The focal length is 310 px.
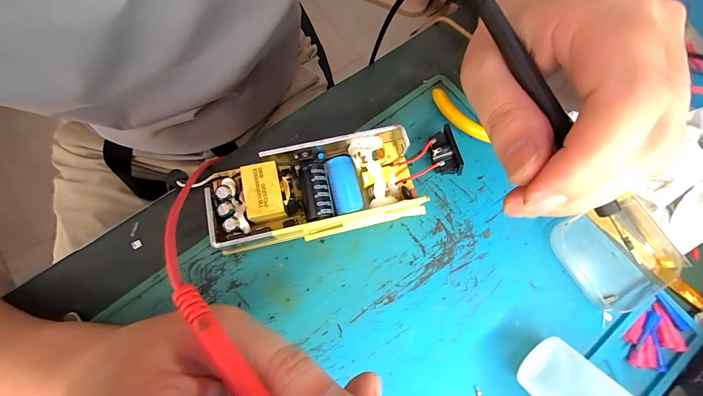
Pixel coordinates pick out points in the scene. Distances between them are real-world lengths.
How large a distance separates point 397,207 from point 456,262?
0.057 metres

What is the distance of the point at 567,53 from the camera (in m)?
0.111

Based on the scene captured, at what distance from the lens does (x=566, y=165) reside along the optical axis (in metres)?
0.099

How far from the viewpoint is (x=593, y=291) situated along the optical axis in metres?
0.206

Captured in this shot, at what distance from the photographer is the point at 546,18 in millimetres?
119

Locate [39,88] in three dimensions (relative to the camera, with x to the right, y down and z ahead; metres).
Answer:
(-0.229, -0.080, 0.231)

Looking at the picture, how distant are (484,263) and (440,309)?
0.043m

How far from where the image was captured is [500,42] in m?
0.132

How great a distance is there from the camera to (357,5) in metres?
1.217

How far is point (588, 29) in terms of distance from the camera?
0.337ft

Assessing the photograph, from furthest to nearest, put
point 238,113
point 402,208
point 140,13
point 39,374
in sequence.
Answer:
point 238,113
point 140,13
point 402,208
point 39,374

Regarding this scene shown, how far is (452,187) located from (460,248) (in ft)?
0.143

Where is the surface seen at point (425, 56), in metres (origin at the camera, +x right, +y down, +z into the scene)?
(0.060, -0.116, 0.257)

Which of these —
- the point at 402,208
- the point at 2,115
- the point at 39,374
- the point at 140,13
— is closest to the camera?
the point at 39,374

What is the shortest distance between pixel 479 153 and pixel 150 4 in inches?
10.03

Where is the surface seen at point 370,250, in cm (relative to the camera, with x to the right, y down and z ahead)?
(1.2, 3.5, 21.1)

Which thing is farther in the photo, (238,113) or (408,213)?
(238,113)

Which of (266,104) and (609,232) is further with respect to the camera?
(266,104)

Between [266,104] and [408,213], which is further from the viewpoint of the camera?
[266,104]

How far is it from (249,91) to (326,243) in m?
0.250

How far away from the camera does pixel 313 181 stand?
0.650ft

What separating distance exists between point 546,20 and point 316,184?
13.7cm

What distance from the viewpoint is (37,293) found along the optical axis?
0.631 feet
